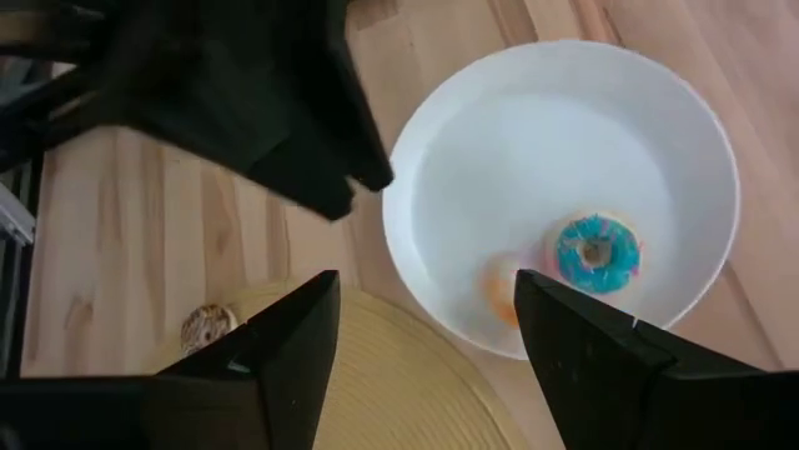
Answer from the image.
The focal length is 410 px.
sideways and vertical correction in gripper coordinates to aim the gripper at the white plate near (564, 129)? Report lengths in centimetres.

right 9.8; up 2.0

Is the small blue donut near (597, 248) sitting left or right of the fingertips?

right

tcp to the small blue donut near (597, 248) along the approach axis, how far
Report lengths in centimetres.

11.0

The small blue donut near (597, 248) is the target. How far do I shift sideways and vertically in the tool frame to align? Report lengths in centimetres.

right 10.1; down 3.7

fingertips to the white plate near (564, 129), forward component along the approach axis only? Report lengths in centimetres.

17.1

